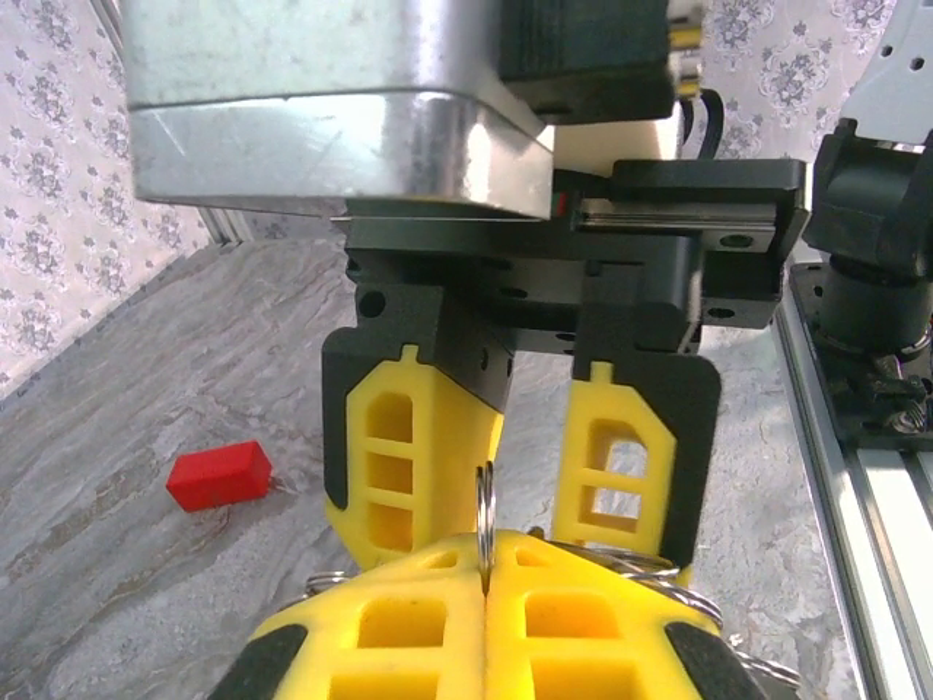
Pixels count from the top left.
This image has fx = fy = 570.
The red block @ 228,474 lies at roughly 0.384 metres from the camera.
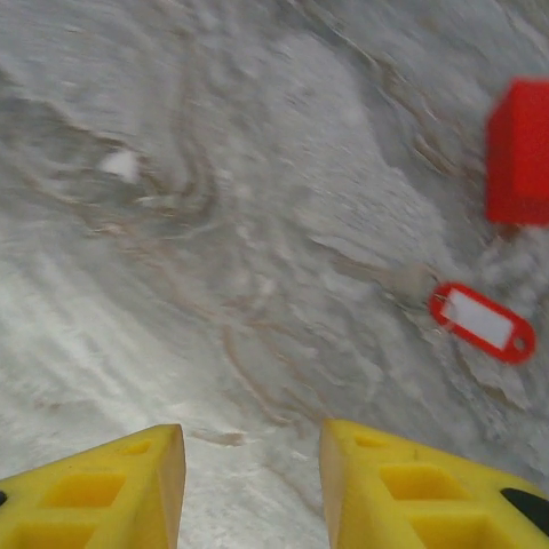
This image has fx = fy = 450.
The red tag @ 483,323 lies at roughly 0.199 metres from the camera.
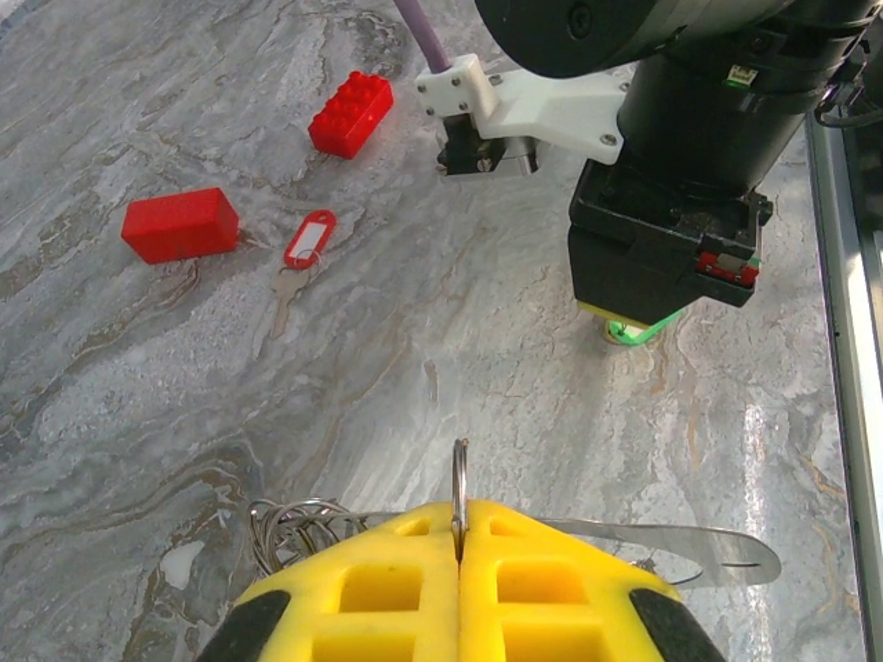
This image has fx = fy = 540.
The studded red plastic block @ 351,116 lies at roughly 0.370 metres from the camera.
